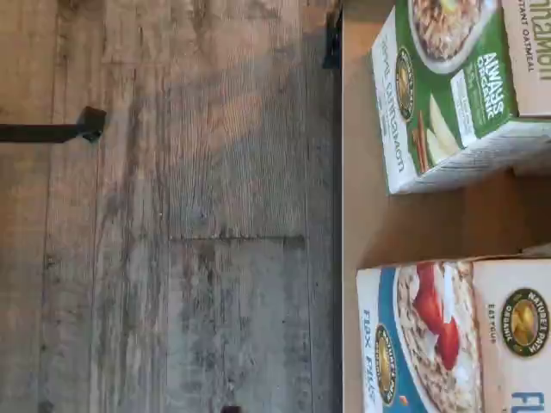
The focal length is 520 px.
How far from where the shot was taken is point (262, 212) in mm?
505

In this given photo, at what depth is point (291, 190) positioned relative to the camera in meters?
0.509

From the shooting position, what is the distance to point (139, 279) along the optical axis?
1.630ft

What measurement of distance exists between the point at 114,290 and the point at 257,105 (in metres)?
0.228

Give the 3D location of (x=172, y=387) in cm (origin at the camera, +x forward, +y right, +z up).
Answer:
(48.4, -10.2, -15.9)

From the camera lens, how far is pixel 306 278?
1.631ft

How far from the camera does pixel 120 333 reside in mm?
491

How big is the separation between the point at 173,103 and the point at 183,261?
0.158 meters

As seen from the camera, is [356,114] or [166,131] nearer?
[356,114]

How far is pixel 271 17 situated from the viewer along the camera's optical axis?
0.538m

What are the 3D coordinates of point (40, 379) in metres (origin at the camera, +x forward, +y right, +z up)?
(0.487, -0.226, -0.153)

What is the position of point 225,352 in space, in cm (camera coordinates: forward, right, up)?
(48.8, -5.3, -12.8)

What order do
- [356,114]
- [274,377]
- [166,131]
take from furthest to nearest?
[166,131]
[274,377]
[356,114]

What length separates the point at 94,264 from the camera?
0.499 meters

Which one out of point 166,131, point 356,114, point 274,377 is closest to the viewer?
point 356,114

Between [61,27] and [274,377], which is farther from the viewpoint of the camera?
[61,27]

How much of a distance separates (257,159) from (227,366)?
0.656 ft

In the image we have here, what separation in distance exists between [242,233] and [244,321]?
83 millimetres

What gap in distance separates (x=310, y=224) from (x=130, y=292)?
18.4cm

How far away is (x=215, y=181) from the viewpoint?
509mm

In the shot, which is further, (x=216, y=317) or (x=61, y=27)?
(x=61, y=27)

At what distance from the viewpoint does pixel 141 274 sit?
1.633 feet

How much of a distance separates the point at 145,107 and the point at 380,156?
0.246 m
